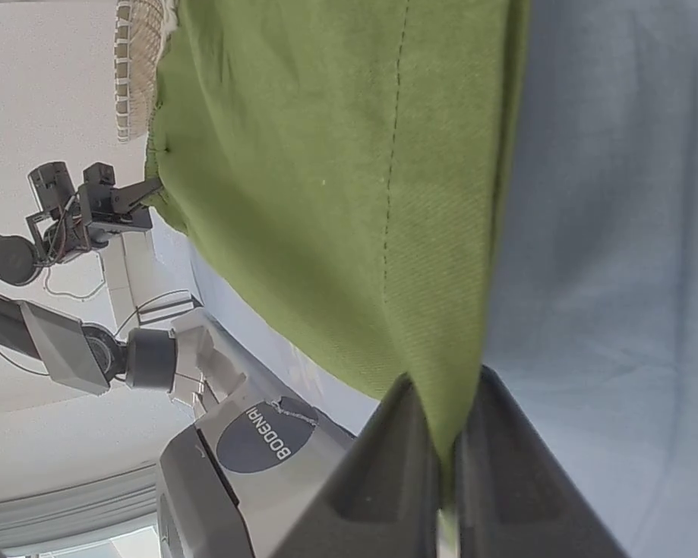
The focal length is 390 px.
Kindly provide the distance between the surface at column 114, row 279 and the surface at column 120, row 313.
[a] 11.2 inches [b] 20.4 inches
a
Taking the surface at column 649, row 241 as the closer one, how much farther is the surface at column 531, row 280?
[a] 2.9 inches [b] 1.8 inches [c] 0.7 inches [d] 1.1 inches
d
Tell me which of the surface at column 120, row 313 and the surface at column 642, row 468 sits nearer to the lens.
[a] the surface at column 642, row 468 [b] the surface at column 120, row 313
a
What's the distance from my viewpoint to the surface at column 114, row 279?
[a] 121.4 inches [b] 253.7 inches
a
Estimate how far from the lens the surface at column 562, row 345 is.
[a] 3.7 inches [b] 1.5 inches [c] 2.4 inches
a
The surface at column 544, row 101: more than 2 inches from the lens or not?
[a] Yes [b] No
a
